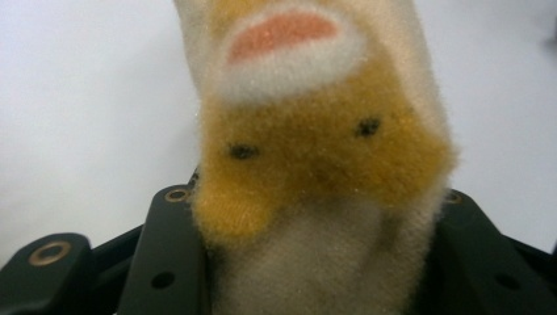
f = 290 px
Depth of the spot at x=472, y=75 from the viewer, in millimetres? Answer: 196 millimetres
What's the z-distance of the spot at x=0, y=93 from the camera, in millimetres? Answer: 194 millimetres
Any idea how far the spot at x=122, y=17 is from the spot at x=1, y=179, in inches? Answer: 5.3 inches
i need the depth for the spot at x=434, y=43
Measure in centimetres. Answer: 20.1 centimetres
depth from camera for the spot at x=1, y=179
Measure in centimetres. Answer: 17.7 centimetres
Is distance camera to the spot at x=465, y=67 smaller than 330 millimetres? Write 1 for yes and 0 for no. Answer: 1
